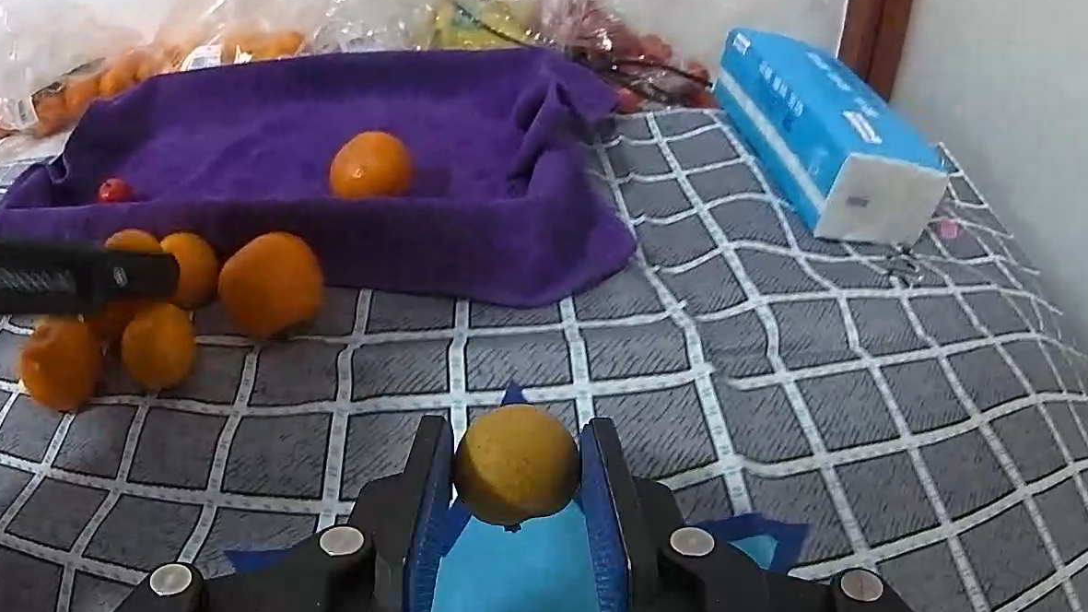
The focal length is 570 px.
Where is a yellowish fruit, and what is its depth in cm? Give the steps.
Pixel: (518, 467)
Opposite edges: (498, 409), (531, 518)
Size in the image = √((531 - 498)² + (518 - 409)²) = 114 px
Actual size ≈ 2.4 cm
Depth = focal length × actual size / size in the image = 570 × 2.4 / 114 = 12.0 cm
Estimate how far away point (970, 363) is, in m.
0.194
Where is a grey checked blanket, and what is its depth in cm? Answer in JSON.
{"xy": [918, 409], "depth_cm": 18.1}
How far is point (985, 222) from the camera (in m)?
0.315
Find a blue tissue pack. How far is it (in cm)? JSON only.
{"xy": [840, 155], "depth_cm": 23.8}
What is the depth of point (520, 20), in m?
0.397
